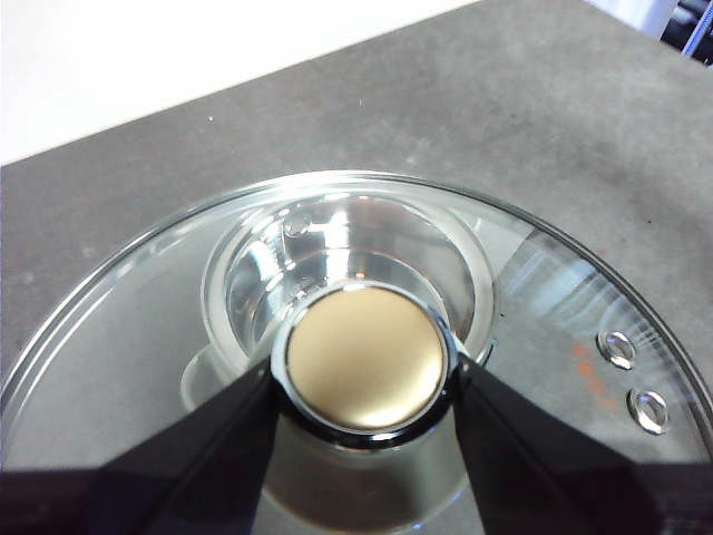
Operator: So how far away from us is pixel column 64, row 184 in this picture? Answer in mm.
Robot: Roughly 638 mm
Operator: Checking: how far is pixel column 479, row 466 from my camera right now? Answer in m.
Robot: Roughly 0.105 m
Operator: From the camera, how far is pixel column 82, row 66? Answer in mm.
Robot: Roughly 624 mm
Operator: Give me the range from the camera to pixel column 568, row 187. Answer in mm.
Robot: Roughly 657 mm
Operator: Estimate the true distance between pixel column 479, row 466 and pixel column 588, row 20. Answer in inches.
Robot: Roughly 39.5 in
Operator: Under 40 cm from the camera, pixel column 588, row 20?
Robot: No
